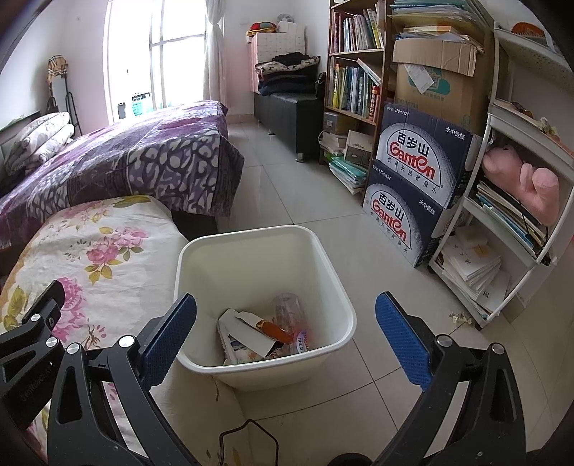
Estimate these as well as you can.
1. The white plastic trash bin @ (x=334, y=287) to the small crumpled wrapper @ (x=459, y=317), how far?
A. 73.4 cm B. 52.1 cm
B
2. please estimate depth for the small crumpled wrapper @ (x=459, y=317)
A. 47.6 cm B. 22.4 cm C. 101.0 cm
A
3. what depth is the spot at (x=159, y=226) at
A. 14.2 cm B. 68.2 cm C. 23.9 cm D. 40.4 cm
D
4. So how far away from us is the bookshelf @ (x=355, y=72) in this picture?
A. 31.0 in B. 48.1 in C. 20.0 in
A
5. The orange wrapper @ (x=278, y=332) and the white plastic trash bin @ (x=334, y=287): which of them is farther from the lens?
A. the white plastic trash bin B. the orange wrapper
B
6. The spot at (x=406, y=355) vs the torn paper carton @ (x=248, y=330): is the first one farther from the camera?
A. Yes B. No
B
